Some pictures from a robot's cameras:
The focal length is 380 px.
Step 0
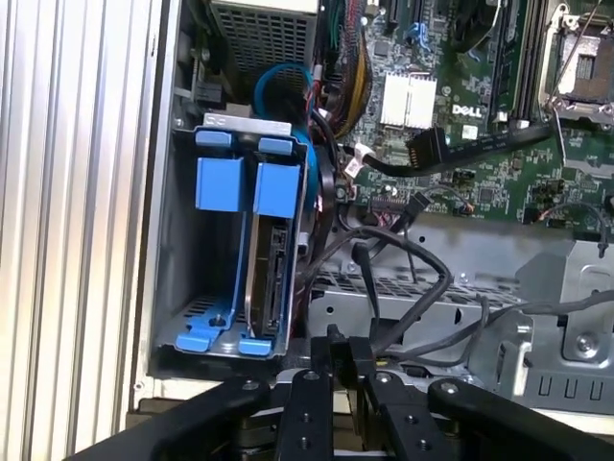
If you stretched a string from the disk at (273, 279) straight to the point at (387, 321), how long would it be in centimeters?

10.0

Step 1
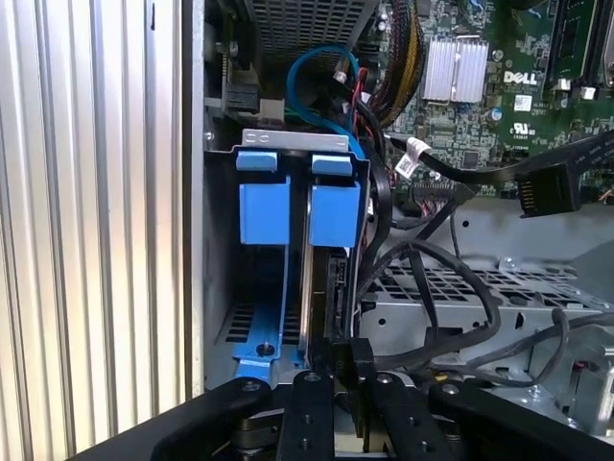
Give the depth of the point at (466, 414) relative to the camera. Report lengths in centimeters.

9.6

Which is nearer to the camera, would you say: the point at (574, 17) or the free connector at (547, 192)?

free connector at (547, 192)

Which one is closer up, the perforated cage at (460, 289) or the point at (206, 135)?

point at (206, 135)

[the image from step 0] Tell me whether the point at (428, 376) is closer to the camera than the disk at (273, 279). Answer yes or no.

no

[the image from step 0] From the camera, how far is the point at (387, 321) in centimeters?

25.9

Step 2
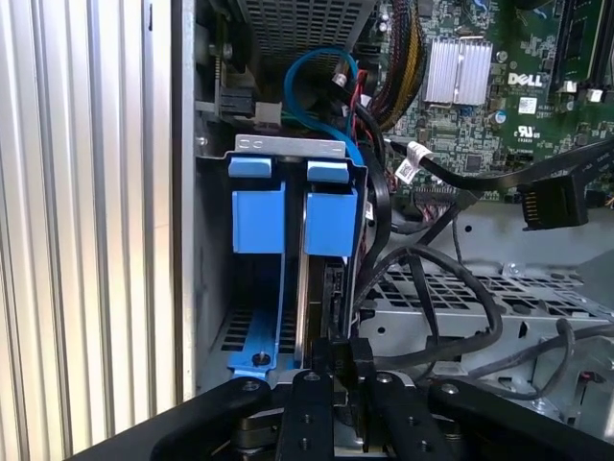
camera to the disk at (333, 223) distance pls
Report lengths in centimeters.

15.7

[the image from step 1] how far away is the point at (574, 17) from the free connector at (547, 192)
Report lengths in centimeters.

23.8

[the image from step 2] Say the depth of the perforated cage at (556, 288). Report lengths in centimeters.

28.8

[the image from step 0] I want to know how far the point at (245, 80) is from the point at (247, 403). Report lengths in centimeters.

22.3

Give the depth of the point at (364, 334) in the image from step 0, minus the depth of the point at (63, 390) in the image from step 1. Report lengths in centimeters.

-8.3

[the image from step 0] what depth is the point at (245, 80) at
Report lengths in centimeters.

26.3

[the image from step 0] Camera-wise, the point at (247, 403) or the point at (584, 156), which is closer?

point at (247, 403)

